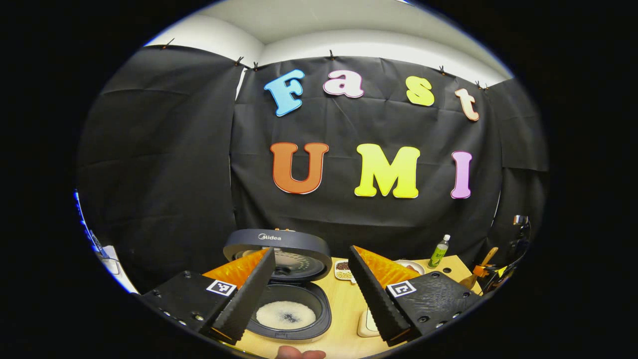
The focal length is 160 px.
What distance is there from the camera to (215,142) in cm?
71.5

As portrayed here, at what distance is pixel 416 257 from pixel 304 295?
68.1 centimetres

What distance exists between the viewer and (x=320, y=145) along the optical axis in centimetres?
78.1

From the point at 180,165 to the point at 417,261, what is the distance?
1.236 metres

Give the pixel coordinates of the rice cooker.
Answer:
(291, 299)

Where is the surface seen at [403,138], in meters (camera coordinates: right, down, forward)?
(0.434, -0.241, 0.686)

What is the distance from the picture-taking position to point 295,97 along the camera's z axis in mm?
784

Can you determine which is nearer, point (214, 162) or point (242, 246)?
point (242, 246)

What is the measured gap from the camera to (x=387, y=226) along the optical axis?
2.301 feet

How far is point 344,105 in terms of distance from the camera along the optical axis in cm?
73.2

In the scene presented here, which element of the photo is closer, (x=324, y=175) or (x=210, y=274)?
(x=210, y=274)

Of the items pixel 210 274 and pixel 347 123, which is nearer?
pixel 210 274

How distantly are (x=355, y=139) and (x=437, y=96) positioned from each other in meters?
0.620

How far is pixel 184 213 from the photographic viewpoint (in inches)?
21.98

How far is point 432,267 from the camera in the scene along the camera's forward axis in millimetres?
466

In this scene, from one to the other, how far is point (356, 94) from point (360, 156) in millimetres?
381

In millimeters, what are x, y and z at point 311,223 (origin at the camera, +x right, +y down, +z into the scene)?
(-28, 247, 780)

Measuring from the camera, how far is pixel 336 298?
0.382m
